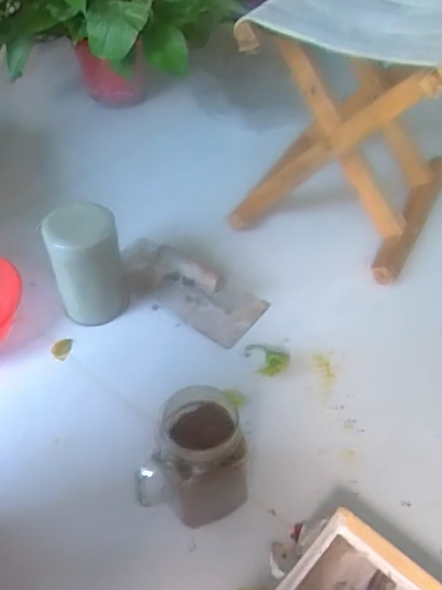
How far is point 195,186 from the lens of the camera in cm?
114.3

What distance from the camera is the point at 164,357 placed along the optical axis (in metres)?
0.708

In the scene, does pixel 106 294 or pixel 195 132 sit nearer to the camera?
pixel 106 294

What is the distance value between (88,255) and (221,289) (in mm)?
191

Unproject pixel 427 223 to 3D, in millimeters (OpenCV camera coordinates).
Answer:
(312, -107, 855)

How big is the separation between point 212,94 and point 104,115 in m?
0.222

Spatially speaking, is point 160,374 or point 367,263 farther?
point 367,263

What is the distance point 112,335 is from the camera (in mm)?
745

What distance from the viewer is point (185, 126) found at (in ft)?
3.771

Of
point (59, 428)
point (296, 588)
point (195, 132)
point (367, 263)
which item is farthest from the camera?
point (195, 132)

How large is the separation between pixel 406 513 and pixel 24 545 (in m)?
0.373

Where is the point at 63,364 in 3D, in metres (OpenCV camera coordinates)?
(-0.190, 0.083, 0.704)

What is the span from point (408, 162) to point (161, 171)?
478 millimetres

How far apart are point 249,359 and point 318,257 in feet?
0.721

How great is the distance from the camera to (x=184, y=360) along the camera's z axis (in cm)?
70.4

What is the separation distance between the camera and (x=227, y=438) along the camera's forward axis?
0.481m

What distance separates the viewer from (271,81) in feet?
3.830

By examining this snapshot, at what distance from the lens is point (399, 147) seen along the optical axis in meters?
1.006

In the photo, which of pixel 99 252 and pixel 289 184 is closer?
pixel 99 252

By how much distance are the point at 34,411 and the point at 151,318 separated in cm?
18.9

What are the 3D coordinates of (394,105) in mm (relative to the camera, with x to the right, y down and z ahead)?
(223, -243, 730)

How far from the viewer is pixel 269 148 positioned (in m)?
1.147

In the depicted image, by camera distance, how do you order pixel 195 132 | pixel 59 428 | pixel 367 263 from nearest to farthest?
pixel 59 428
pixel 367 263
pixel 195 132
